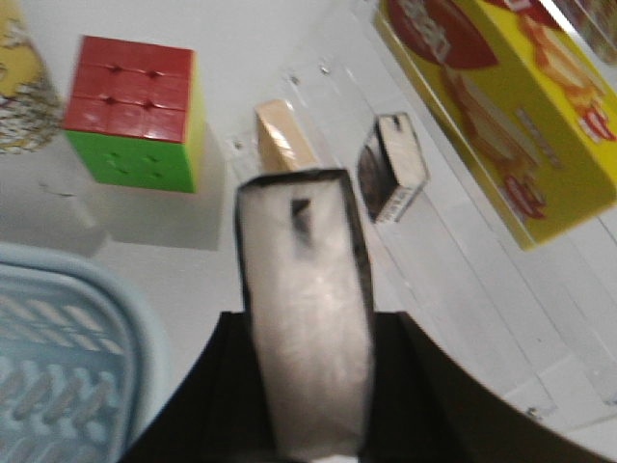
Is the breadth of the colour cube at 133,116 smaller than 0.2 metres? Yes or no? Yes.
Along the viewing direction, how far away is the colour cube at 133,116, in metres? 0.364 metres.
